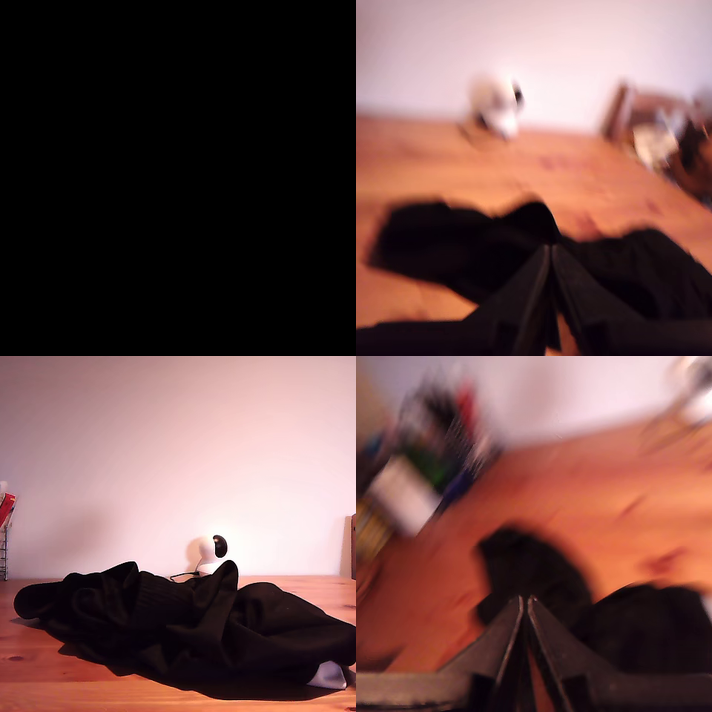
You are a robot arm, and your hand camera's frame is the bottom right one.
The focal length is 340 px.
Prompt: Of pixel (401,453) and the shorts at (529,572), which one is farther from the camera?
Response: Farther: pixel (401,453)

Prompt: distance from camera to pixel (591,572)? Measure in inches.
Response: Looks like 19.5 inches.

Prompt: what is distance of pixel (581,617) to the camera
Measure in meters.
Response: Approximately 0.415 meters.

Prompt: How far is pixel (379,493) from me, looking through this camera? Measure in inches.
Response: I'd say 33.1 inches.

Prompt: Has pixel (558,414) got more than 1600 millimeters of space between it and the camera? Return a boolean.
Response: False

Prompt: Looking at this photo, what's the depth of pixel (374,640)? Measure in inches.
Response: The depth is 24.3 inches.

